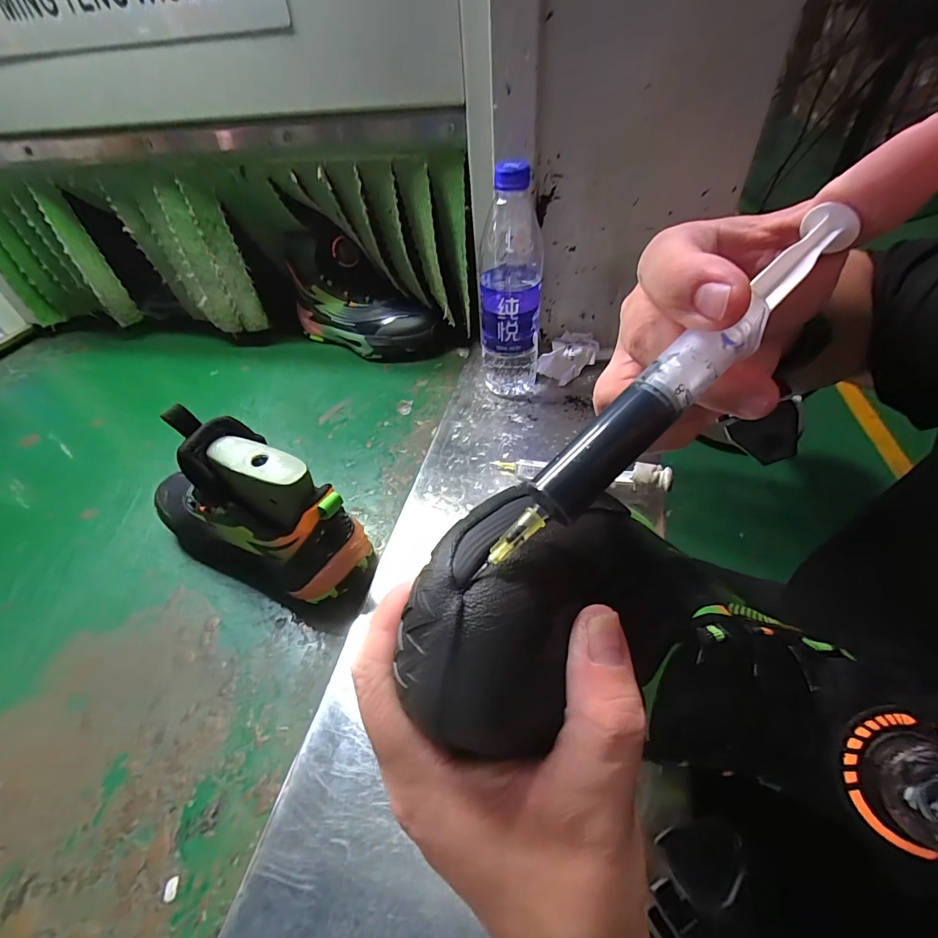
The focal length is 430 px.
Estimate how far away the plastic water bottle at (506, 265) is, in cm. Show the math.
Endpoints: (512, 159), (511, 398)
Physical size ~ 25.2 cm
Apparent size = sqrt((512 - 511)**2 + (398 - 159)**2) = 239 px
Distance from the camera = focal length * physical size / apparent size = 430 * 25.2 / 239 = 45.3 cm
